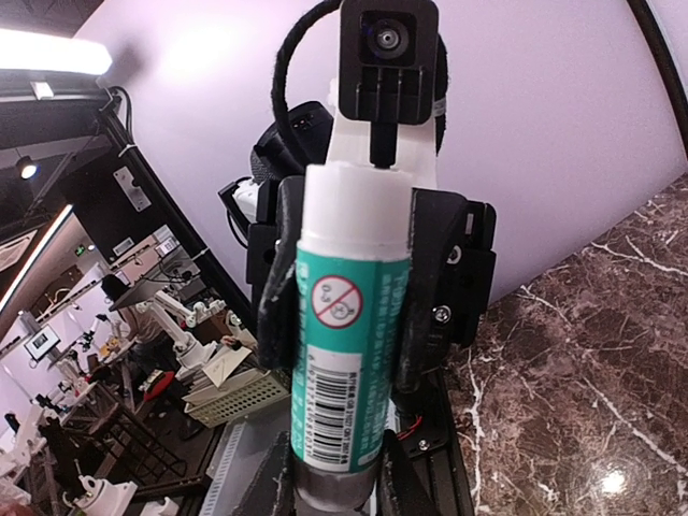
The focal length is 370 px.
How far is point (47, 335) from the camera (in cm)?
249.1
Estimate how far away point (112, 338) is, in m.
3.20
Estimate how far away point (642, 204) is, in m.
0.57
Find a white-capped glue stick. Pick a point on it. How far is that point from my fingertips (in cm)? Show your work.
Where the fingertips would meet: at (335, 445), depth ~ 9.4 cm
White-capped glue stick: at (352, 260), depth ~ 6.5 cm
Ahead = object depth - fingertip depth = 6.5 - 9.4 = -2.9 cm
Right of the fingertips ~ 0.3 cm
Down from the fingertips ~ -5.2 cm
Distance = sqrt(ahead**2 + right**2 + down**2) = sqrt((-2.9)**2 + 0.3**2 + (-5.2)**2) = 6.0 cm
